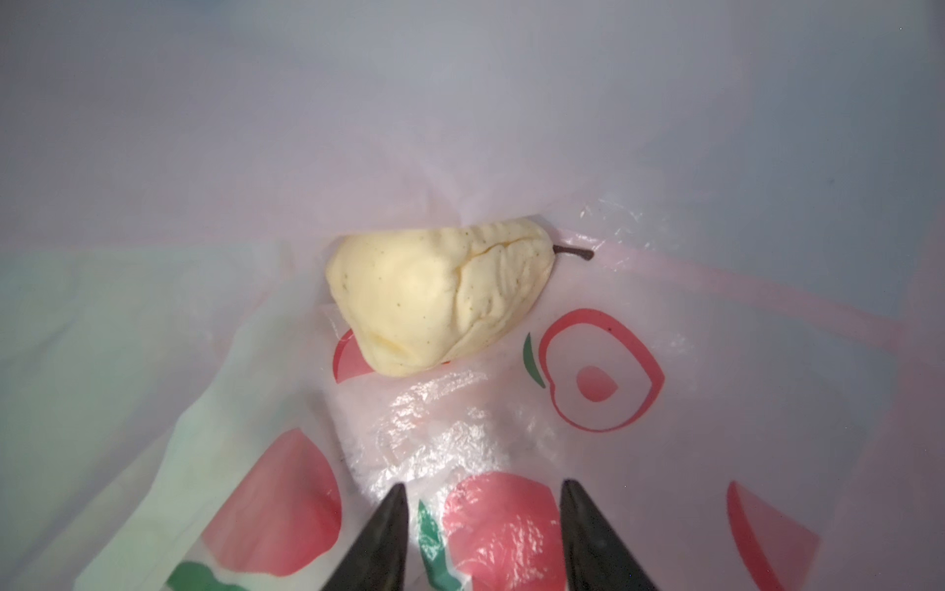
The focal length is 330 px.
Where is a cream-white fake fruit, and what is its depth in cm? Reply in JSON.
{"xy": [431, 292], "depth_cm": 11.9}
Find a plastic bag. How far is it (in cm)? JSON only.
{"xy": [723, 136], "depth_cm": 15.9}
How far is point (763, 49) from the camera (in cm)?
16.6
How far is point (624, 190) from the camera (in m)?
0.161
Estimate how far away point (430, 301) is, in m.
0.120
